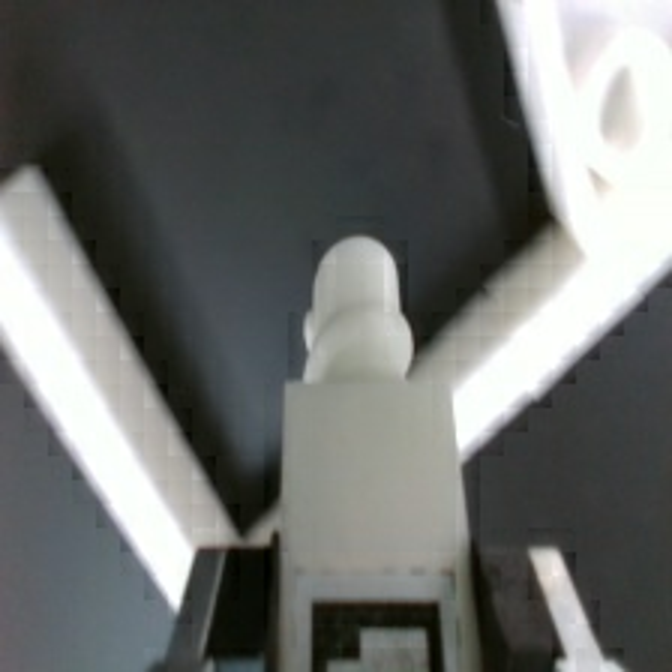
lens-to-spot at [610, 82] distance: 19cm.
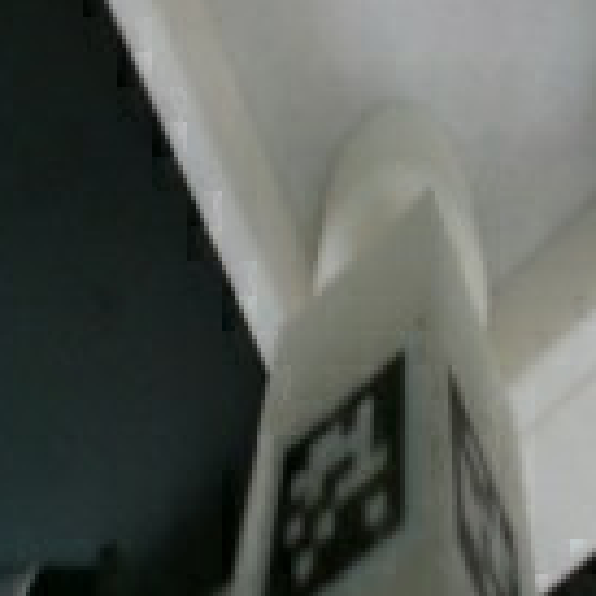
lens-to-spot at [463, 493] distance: 8cm.
